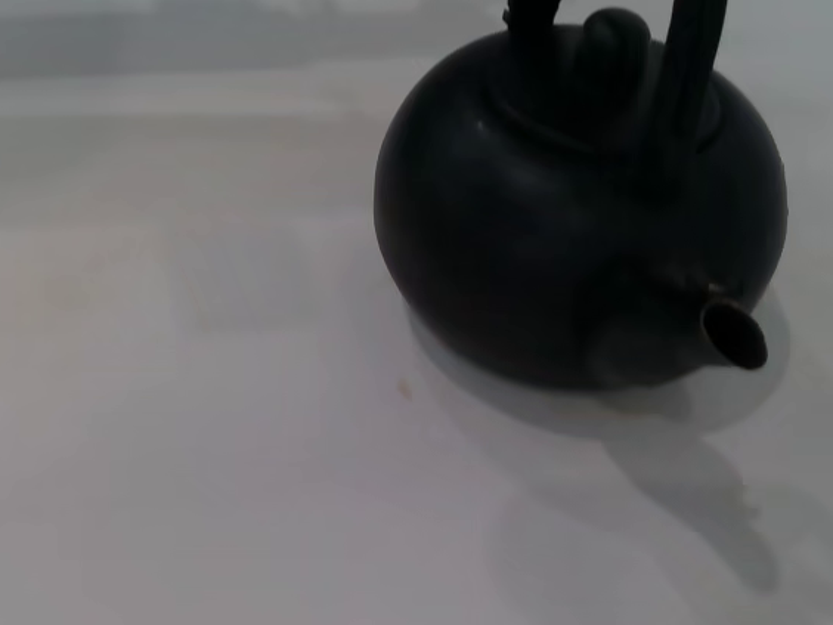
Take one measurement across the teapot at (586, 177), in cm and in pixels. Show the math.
Physical span ≈ 12.3 cm
Endpoints: (375, 177), (783, 177)
Span in pixels = 783 − 375 = 408 px
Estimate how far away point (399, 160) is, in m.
0.270
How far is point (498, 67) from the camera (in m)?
0.263
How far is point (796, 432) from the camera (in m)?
0.288
